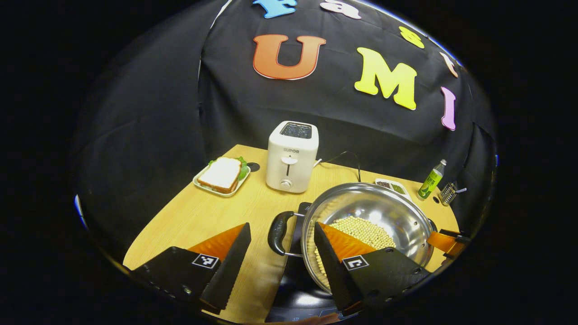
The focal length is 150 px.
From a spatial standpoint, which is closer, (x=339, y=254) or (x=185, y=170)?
(x=339, y=254)

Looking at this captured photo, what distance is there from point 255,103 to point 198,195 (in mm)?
453

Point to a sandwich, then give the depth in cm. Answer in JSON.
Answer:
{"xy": [221, 174], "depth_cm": 33.6}

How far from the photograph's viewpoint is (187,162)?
22.15 inches

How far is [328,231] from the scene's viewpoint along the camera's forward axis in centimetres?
12.2

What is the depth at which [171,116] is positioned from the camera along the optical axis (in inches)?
16.66

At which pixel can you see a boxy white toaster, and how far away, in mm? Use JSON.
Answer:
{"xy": [292, 155], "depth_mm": 299}

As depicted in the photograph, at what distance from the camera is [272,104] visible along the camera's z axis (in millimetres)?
538

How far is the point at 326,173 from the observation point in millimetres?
479

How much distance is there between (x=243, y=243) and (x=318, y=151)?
556 millimetres

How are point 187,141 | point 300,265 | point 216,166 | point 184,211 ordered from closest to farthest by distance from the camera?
1. point 300,265
2. point 184,211
3. point 216,166
4. point 187,141

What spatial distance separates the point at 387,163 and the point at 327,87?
48.6 cm

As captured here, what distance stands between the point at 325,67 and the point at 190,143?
0.69m

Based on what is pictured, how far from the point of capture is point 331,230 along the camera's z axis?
12.3 cm

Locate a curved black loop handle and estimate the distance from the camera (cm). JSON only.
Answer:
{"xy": [276, 226], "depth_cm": 15.1}

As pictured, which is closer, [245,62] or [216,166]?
[216,166]

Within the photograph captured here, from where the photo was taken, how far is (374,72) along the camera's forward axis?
39.7 centimetres

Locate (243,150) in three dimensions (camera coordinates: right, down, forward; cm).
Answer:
(-17.6, -6.4, 55.3)

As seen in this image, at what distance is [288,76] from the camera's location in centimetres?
46.9

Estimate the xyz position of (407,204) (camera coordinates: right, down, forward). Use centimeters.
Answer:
(24.3, 9.1, 20.6)

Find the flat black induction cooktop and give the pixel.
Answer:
(296,289)
